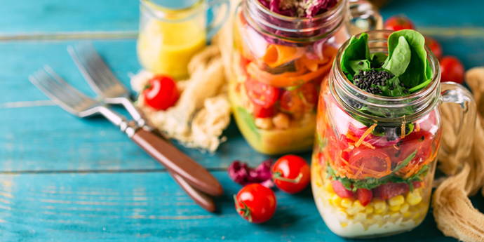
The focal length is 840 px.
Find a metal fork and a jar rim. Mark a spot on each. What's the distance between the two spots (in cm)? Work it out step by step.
Metal fork: at (134, 133), depth ≈ 63.4 cm
Jar rim: at (382, 99), depth ≈ 51.6 cm
Gap across the image ≈ 16.9 cm
Depth gap = 63.4 - 51.6 = 11.8 cm
Straight-line distance = sqrt(gap across the image^2 + depth gap^2) = sqrt(16.9^2 + 11.8^2) = 20.6 cm
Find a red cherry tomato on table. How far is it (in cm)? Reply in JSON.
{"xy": [255, 203], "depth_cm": 59.2}
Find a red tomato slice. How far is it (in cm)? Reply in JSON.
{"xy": [369, 163], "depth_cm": 54.4}
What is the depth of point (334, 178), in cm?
57.1
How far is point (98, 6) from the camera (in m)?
0.774
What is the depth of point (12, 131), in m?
0.667
